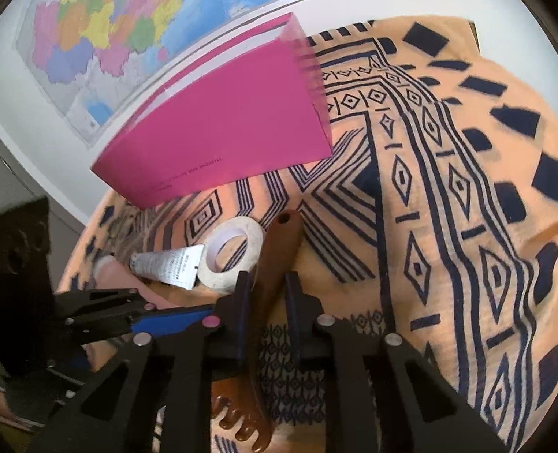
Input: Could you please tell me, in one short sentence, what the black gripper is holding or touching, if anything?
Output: The gripper's black fingers are around a long brown back scratcher and seem to be touching it.
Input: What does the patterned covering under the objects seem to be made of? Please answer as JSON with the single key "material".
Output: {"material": "fabric"}
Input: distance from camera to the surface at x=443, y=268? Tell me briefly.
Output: Close to 89 mm.
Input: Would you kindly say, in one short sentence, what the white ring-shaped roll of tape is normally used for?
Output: It is normally used for sticking or sealing things together.
